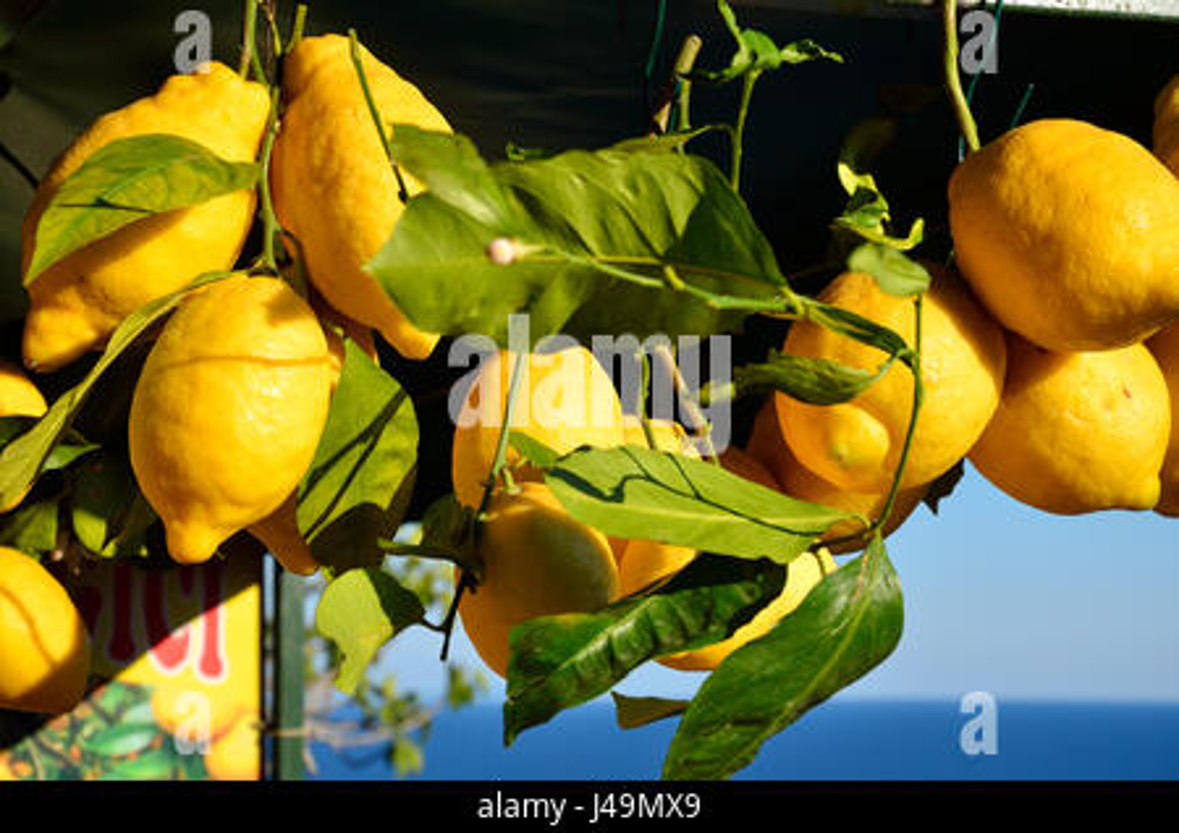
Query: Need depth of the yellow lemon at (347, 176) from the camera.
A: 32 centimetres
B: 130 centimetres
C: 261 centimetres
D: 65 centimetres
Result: D
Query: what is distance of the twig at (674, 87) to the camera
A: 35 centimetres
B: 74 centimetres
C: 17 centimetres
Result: B
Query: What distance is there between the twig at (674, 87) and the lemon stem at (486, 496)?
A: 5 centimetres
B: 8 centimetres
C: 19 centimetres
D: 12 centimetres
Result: C
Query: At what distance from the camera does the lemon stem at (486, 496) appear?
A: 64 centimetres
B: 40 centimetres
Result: A
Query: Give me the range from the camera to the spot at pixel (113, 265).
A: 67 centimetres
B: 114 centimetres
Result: A
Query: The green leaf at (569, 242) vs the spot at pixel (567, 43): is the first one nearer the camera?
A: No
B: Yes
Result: B
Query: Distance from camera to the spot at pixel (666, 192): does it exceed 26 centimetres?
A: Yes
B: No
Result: A
